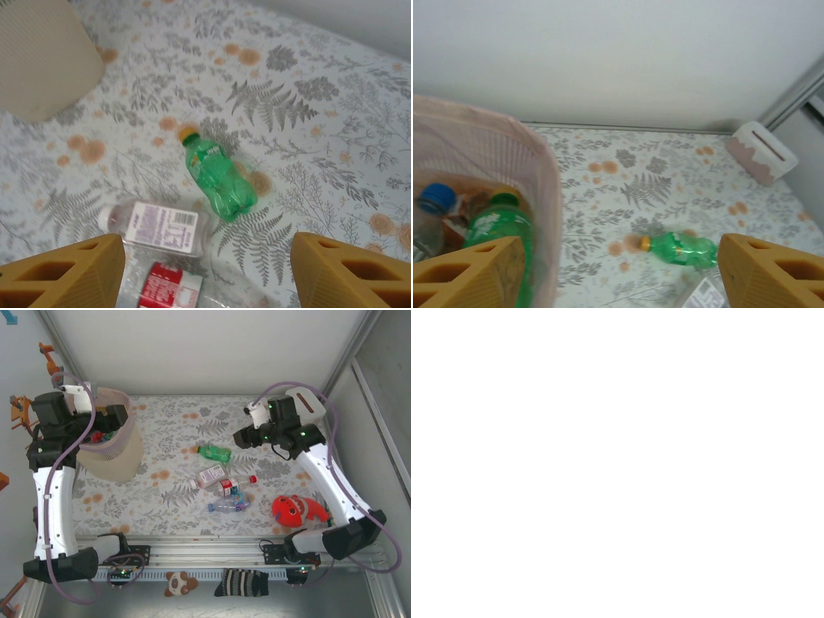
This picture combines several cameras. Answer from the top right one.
* **finger alignment to the green bottle at <682, 247>:** Right 12.5 cm, down 30.6 cm
* **remaining end effector advance to the green bottle at <682, 247>:** 29.9 cm
